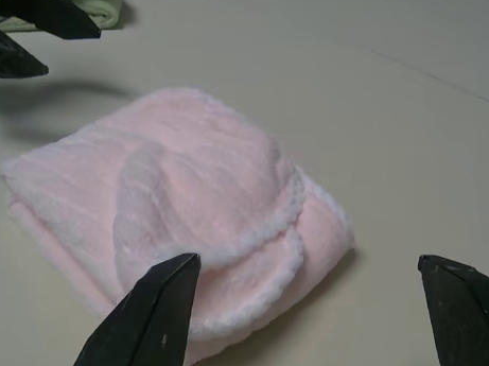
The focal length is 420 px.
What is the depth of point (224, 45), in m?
0.44
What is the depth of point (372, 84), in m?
0.41
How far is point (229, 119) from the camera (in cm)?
24.3
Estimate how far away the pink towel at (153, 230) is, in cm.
21.8
